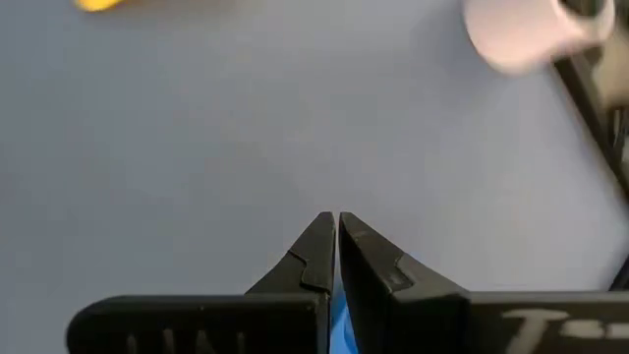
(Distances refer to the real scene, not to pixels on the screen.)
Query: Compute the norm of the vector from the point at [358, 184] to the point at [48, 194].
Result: About 211 millimeters.
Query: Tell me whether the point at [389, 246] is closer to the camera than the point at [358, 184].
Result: Yes.
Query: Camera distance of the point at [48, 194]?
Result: About 189 millimeters.
